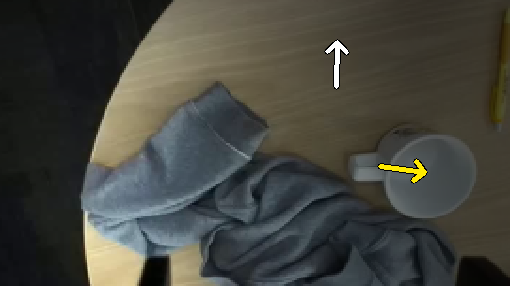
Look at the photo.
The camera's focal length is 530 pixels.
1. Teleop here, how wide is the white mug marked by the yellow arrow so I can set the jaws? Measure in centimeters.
11.3cm.
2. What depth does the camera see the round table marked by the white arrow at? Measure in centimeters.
59.3cm.
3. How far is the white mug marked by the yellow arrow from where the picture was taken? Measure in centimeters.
61.5cm.
